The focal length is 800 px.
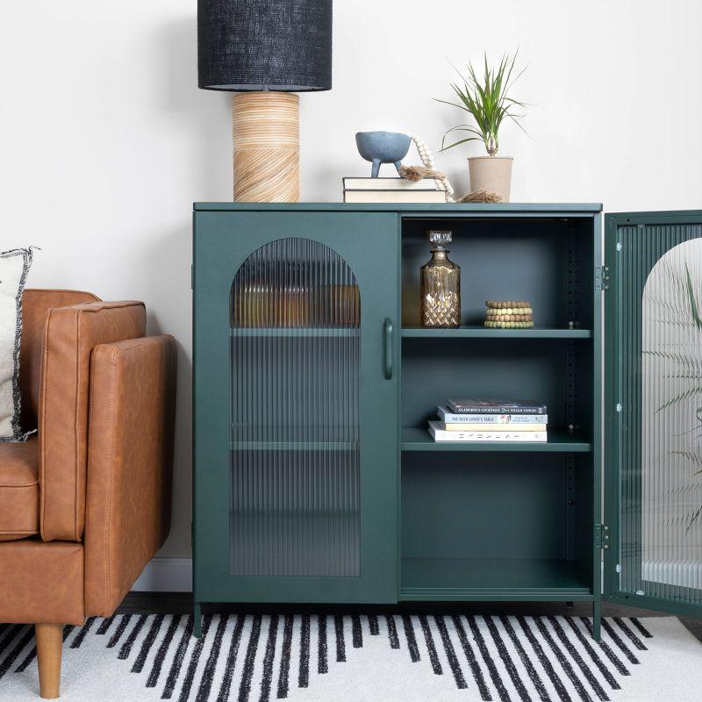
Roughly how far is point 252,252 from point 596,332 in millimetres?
914

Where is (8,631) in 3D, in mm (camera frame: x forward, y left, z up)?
(2107, 899, -736)

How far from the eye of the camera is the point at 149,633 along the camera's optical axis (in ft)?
6.93

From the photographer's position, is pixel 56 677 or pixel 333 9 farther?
pixel 333 9

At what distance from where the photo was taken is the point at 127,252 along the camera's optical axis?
246 centimetres

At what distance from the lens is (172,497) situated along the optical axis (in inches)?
96.8

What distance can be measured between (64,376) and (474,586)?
1170 mm

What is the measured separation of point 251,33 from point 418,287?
840mm

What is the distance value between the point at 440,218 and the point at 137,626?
138 centimetres

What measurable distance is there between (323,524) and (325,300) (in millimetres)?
578

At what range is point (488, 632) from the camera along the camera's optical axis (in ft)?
6.99

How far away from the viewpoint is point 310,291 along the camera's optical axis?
2.05 metres

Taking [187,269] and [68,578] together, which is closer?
[68,578]

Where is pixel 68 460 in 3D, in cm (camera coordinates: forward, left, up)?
(173, 61, -24)

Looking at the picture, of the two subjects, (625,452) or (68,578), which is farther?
(625,452)

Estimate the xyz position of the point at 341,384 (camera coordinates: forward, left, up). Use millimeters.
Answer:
(2059, 24, -87)

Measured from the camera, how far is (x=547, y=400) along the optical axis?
240 cm

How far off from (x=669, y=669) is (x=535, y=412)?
0.69 metres

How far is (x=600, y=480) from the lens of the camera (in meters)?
2.10

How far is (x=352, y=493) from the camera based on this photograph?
2070mm

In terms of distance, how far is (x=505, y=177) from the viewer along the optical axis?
2.26 m
